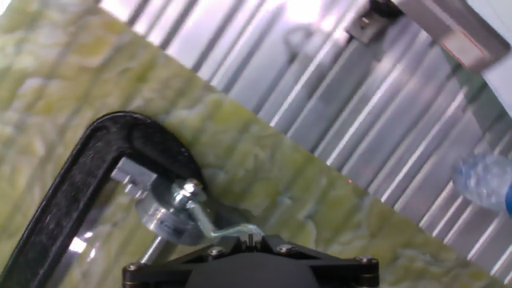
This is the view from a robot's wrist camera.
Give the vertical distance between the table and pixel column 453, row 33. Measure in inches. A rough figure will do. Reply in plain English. Its height is 7 inches.
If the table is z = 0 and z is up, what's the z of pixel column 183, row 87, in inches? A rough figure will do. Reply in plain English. Its height is 0 inches.
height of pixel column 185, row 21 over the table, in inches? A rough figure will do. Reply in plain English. Its height is 0 inches.
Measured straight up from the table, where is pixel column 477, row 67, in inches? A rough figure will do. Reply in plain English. It's 7 inches up.
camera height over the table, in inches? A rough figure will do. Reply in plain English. The camera is at 15 inches.
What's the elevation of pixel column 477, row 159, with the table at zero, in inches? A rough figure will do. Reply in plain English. It's 1 inch up.
